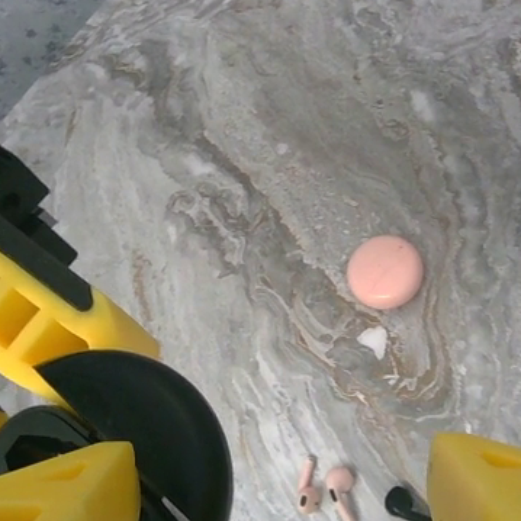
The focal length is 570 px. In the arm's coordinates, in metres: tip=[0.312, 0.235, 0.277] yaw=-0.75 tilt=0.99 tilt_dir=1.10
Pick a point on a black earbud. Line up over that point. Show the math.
Black earbud: pixel (398, 502)
Where the gripper would land: (473, 515)
Error right in the image ~ -0.039 m
Error up in the image ~ 0.006 m
Image right, in the arm's axes = (cos(yaw), sin(yaw)) = (cos(-0.75), sin(-0.75)) = (0.732, -0.682)
Image up, in the arm's axes = (-sin(yaw), cos(yaw)) = (0.682, 0.732)
Move = error right * image right + error up * image up = -0.039 * (0.732, -0.682) + 0.006 * (0.682, 0.732) = (-0.024, 0.031) m
Goal = tip + move = (0.312, 0.235) + (-0.024, 0.031) = (0.288, 0.266) m
Length of the move = sqrt((-0.024)**2 + 0.031**2) = 0.039 m
Lined up before the move (within 0.02 m)? 0.039 >= 0.02, so no
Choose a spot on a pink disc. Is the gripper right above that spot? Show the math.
Pink disc: pixel (385, 266)
Where the gripper would land: (473, 515)
Error right in the image ~ -0.029 m
Error up in the image ~ 0.144 m
Image right, in the arm's axes = (cos(yaw), sin(yaw)) = (cos(-0.75), sin(-0.75)) = (0.732, -0.682)
Image up, in the arm's axes = (-sin(yaw), cos(yaw)) = (0.682, 0.732)
Move = error right * image right + error up * image up = -0.029 * (0.732, -0.682) + 0.144 * (0.682, 0.732) = (0.077, 0.125) m
Goal = tip + move = (0.312, 0.235) + (0.077, 0.125) = (0.389, 0.360) m
Length of the move = sqrt(0.077**2 + 0.125**2) = 0.147 m
Lined up (within 0.02 m)? 0.147 >= 0.02, so no
